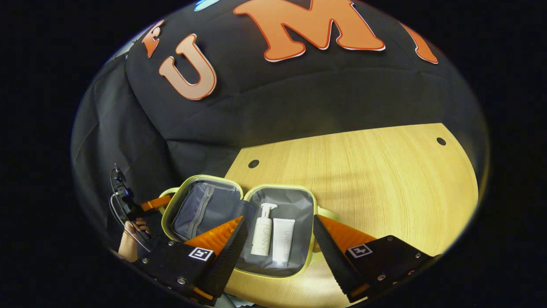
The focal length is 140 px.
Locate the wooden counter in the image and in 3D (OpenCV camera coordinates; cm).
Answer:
(367,171), at (29.4, 6.1, 37.0)

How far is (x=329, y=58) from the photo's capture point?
282 millimetres

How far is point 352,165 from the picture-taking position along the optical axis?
0.412 meters

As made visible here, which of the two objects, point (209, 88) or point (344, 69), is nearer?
point (344, 69)

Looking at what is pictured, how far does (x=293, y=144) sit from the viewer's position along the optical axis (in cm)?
61.5

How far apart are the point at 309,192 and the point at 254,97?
0.375m

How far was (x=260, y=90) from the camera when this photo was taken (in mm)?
413

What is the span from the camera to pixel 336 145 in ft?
1.683

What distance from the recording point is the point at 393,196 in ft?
0.877

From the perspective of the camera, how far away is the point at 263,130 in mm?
575

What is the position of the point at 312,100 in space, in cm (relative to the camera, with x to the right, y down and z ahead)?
(12.4, -19.9, 41.8)

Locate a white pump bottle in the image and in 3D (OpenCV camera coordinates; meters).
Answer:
[262,228], at (-0.031, 0.221, 0.322)

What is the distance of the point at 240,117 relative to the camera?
52.6 cm

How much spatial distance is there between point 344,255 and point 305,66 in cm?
44.5

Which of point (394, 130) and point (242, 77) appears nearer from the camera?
point (242, 77)

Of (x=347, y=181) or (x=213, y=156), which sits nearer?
(x=347, y=181)

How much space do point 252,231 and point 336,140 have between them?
18.83 inches

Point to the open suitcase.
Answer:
(240, 184)

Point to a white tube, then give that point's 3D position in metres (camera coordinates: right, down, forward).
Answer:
(282, 241), at (0.022, 0.247, 0.292)

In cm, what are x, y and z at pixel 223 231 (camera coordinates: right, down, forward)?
(-4.9, 8.4, 11.2)

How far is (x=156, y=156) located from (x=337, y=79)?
0.873 metres
